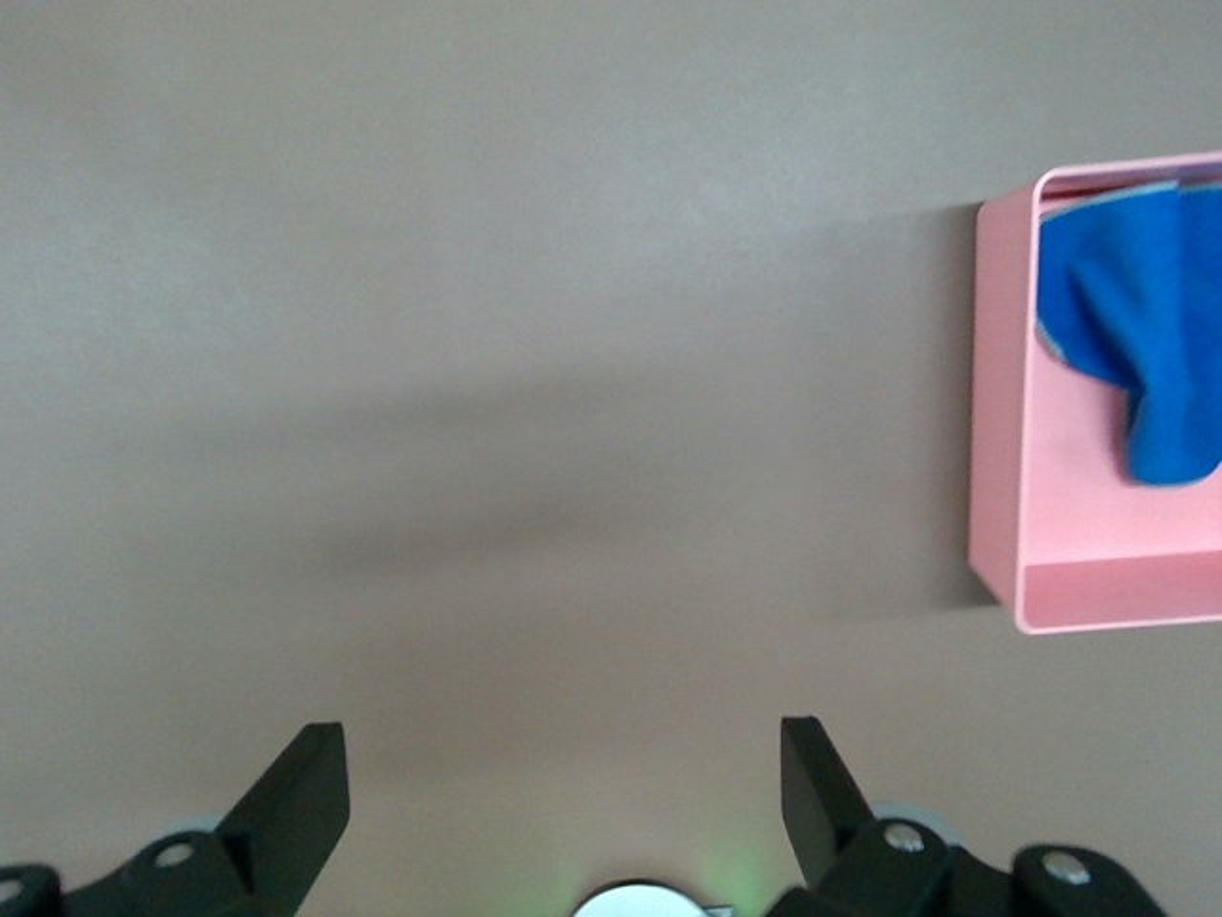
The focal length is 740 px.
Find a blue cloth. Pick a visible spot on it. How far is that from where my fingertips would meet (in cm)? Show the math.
Where the fingertips would meet: pixel (566, 730), depth ~ 16.4 cm
Blue cloth: pixel (1131, 258), depth ~ 53.3 cm
Ahead = object depth - fingertip depth = 53.3 - 16.4 = 36.9 cm
Right of the fingertips ~ 38.6 cm
Down from the fingertips ~ -20.7 cm
Distance = sqrt(ahead**2 + right**2 + down**2) = sqrt(36.9**2 + 38.6**2 + (-20.7)**2) = 57.3 cm
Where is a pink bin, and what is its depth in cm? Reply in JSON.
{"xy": [1083, 549], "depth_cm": 62.7}
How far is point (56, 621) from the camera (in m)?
0.67
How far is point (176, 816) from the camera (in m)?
0.71
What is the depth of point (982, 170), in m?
0.56
